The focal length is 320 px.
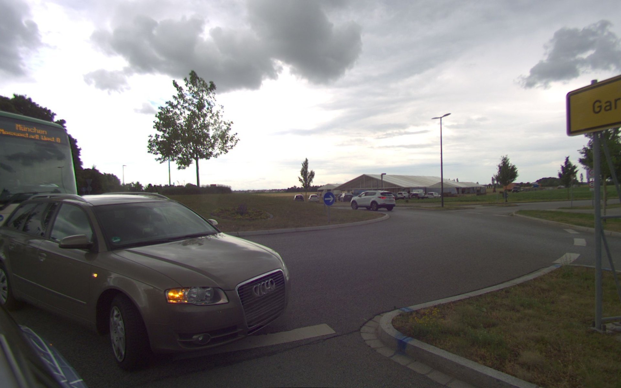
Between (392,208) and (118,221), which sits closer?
(118,221)

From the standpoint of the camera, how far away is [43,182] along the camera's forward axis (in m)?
7.94

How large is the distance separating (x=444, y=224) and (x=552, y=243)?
5354 millimetres

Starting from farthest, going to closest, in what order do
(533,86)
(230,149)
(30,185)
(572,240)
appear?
(230,149) → (572,240) → (30,185) → (533,86)

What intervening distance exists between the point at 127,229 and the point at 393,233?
8133 millimetres

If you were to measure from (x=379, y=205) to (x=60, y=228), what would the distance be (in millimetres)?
23421

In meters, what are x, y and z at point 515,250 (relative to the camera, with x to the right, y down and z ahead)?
(4.90, 1.29, 7.52)

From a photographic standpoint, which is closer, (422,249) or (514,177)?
(422,249)

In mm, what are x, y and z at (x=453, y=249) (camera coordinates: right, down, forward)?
(3537, 1322, 7705)

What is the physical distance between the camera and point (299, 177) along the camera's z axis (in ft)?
135

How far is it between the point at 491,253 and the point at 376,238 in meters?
3.15

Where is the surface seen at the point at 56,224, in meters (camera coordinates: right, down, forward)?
(-3.32, 0.41, 4.29)

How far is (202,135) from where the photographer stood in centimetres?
1873

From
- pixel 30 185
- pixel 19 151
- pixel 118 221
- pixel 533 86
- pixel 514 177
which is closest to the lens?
pixel 533 86

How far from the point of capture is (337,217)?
15736 mm

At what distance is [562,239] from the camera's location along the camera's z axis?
9.24 meters

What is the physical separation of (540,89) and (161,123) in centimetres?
2019

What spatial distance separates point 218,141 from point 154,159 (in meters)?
4.06

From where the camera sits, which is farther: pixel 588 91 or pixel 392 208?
pixel 392 208

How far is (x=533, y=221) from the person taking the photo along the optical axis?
15.2 m

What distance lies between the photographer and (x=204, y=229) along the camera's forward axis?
417 cm

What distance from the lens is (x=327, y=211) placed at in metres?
17.5

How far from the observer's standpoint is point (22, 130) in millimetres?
6798
